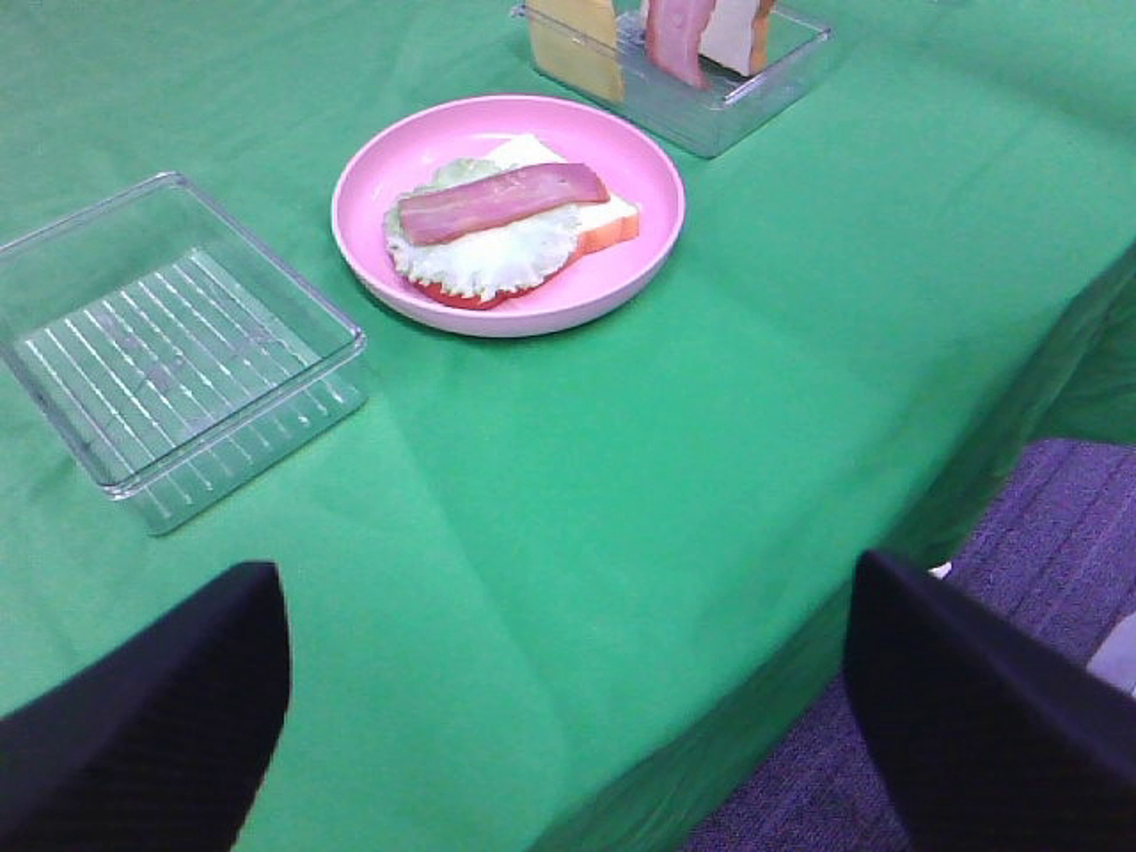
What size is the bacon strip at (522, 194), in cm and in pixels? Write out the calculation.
Physical size ~ 12.3 cm
Edges: (402, 225), (597, 175)
Apparent size = sqrt((597 - 402)**2 + (225 - 175)**2) = 201 px
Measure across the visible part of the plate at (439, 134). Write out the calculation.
Physical size ~ 20.6 cm
Edges: (332, 215), (682, 215)
Apparent size = 682 - 332 = 350 px
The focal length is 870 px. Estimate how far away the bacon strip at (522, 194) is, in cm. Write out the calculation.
Distance from the camera = focal length * physical size / apparent size = 870 * 12.3 / 201 = 53.2 cm
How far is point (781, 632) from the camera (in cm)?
39.0
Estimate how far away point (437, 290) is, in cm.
49.2
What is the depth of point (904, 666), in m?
0.104
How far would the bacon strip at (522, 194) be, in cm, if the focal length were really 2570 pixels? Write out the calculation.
Distance from the camera = focal length * physical size / apparent size = 2570 * 12.3 / 201 = 157.3 cm
